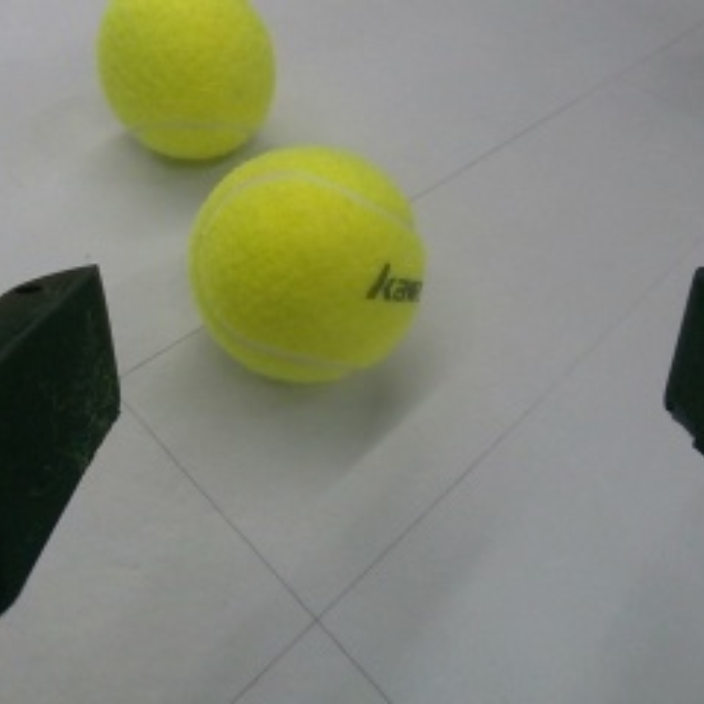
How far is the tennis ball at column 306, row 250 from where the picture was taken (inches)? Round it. 6in
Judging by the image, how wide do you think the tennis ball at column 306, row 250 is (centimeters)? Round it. 6cm
